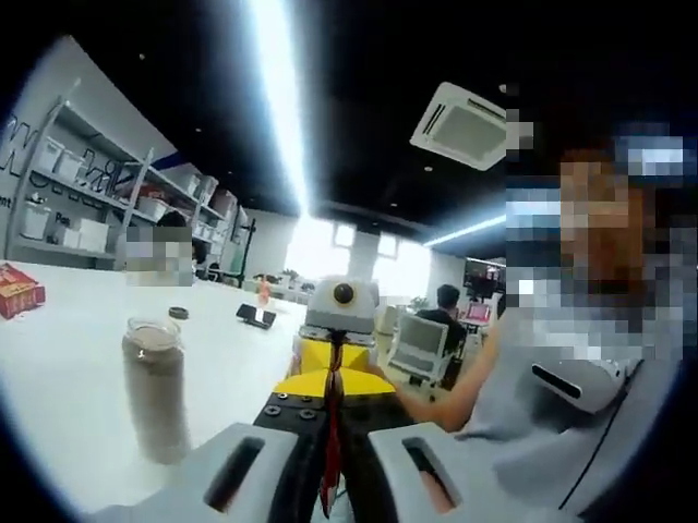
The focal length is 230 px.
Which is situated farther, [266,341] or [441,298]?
[441,298]

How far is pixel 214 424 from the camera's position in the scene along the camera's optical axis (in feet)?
0.781

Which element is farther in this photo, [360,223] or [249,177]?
[360,223]

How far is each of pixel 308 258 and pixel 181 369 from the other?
16.422 feet

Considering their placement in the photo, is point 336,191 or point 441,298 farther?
point 336,191

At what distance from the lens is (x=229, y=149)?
2.923 metres

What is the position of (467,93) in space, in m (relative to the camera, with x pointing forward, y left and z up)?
(1.161, -0.928, 1.265)

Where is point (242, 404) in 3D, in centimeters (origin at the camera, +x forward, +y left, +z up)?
(32.2, 17.4, -24.7)

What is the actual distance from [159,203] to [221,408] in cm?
314.5

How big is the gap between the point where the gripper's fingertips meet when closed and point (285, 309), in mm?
1418

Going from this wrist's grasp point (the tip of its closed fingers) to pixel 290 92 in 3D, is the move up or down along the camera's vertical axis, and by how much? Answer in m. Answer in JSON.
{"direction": "up", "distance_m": 1.695}

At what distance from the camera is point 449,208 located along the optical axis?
3652 millimetres

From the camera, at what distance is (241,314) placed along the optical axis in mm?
891

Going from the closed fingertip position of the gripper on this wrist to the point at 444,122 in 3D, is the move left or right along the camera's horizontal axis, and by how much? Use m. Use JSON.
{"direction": "right", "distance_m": 0.895}

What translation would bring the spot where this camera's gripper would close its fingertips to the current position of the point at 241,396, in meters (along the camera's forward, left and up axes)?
(0.224, 0.185, -0.196)

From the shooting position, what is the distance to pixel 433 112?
4.993ft

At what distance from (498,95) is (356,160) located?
2.126 metres

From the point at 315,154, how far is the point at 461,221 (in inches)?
118.51

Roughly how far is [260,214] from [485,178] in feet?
15.508

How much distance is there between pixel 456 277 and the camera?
532.6 centimetres

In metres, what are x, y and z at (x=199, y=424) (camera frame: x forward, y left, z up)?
(0.222, 0.206, -0.232)

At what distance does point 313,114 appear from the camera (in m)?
2.122

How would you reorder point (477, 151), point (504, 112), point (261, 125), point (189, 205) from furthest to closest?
point (189, 205) → point (261, 125) → point (477, 151) → point (504, 112)

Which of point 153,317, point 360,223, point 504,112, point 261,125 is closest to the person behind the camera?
point 153,317

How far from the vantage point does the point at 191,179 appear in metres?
2.799

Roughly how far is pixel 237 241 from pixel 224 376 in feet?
6.447

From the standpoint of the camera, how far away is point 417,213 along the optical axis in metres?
4.219
